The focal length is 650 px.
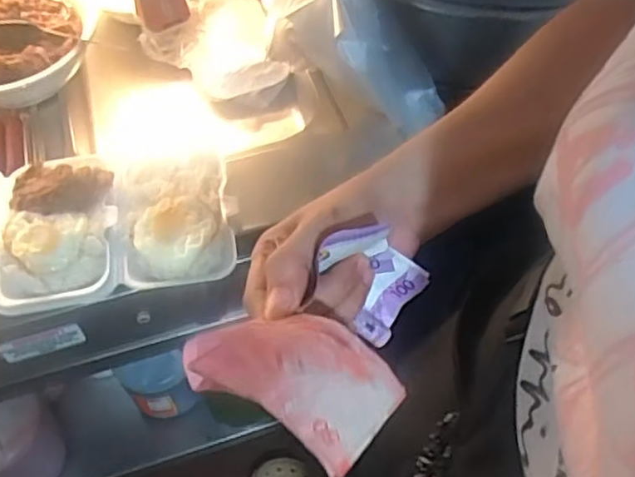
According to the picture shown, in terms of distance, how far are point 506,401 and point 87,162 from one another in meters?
0.487

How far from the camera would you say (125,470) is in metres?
1.186

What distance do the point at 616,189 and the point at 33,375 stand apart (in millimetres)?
741

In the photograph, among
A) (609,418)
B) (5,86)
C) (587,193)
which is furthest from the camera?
(5,86)

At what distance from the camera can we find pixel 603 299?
223 millimetres

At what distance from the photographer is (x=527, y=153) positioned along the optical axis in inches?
15.62

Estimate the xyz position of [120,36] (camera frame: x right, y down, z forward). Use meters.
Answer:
(-0.270, -0.276, 0.863)

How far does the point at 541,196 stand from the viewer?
0.956 ft

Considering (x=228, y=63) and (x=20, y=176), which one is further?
(x=228, y=63)

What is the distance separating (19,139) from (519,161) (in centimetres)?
62.6

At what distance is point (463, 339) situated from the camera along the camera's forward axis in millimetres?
460

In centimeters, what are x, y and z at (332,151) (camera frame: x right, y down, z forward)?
(1.7, -10.4, 76.3)

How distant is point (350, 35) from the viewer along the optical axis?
684 mm

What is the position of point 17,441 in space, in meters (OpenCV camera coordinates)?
(-0.487, 0.327, 1.065)

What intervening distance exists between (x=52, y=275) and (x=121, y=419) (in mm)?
670

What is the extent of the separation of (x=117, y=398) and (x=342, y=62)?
77.8 cm

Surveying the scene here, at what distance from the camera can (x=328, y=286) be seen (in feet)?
1.160

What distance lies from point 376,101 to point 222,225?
0.869 feet

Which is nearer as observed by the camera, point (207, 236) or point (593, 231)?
point (593, 231)

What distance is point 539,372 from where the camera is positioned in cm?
33.5

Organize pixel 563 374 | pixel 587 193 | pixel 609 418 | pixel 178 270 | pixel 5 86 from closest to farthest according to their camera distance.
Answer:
pixel 609 418 → pixel 587 193 → pixel 563 374 → pixel 178 270 → pixel 5 86

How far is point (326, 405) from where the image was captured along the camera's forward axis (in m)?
0.271

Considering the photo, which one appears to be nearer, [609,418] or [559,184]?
[609,418]
